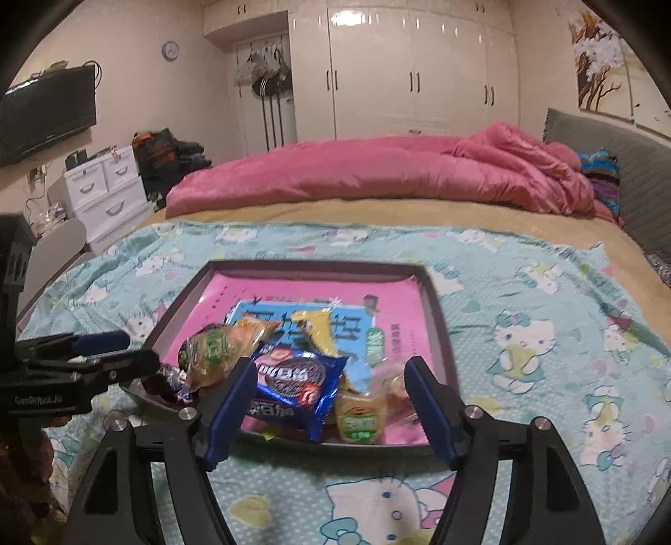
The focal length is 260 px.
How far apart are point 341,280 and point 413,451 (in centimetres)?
23.4

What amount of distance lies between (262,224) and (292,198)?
133 millimetres

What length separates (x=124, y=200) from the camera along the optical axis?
3.518ft

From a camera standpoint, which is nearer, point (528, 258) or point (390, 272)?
point (390, 272)

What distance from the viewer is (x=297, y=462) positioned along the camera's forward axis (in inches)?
6.56

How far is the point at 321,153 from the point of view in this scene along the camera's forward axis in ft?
2.300

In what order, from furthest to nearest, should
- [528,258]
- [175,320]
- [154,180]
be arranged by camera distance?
[154,180], [528,258], [175,320]

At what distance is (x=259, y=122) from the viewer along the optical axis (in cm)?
270.0

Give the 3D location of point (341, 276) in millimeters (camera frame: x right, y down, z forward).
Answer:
(11, -23, 339)

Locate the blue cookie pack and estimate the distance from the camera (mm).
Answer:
(293,385), 158 mm

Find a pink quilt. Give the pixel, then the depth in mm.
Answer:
(377, 176), 599 mm

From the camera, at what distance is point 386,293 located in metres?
0.315

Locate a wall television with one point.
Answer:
[46, 117]

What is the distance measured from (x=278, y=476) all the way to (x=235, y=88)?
3.749 metres

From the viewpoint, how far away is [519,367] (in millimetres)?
211

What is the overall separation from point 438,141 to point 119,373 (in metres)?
1.424

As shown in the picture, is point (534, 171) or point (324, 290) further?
point (534, 171)

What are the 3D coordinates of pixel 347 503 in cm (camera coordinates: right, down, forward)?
(1.1, 15.2, 14.0)

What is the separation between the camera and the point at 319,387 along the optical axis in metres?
0.161

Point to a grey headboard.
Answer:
(608, 138)

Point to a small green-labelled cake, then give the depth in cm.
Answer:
(360,413), 16.3 cm

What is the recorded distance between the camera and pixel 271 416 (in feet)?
0.484
